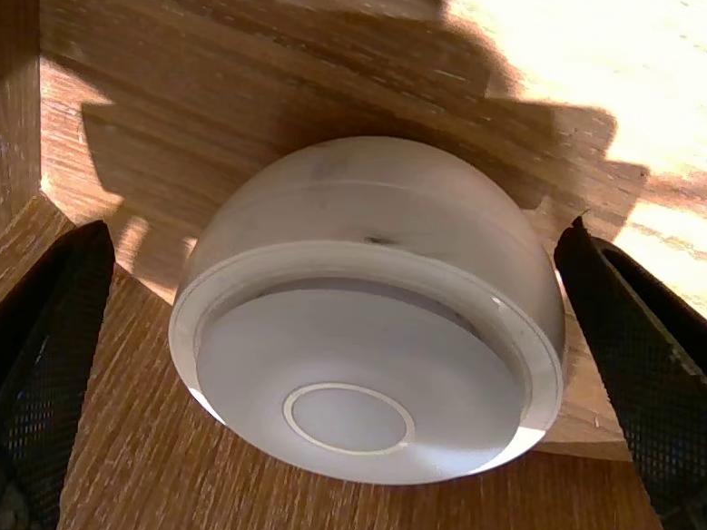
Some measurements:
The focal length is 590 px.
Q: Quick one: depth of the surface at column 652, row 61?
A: Approximately 12 cm
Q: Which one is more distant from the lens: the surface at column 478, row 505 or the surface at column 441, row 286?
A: The surface at column 478, row 505
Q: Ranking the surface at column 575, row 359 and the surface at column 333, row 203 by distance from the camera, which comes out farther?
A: The surface at column 575, row 359
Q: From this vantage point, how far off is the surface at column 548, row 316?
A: Approximately 10 cm
